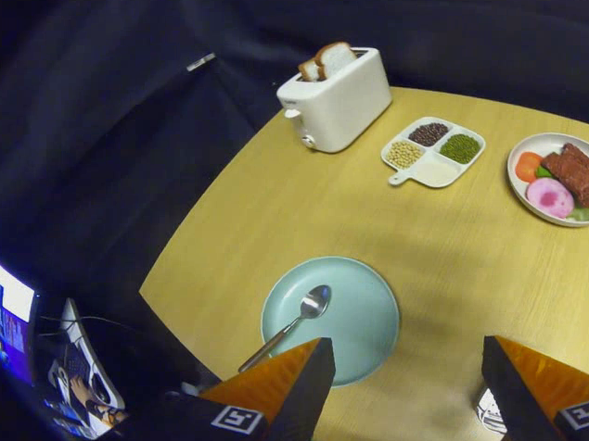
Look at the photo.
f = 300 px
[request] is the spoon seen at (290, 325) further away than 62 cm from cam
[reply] No.
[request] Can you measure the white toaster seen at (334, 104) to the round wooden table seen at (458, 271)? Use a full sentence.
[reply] The vector from the white toaster seen at (334, 104) to the round wooden table seen at (458, 271) has a length of 38.7 cm.
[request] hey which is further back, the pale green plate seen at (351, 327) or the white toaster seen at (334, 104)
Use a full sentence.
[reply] As for the pale green plate seen at (351, 327) and the white toaster seen at (334, 104), the farther away is the white toaster.
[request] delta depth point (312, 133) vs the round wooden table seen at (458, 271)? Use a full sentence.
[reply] In this image, point (312, 133) is behind the round wooden table seen at (458, 271) by roughly 21.5 cm.
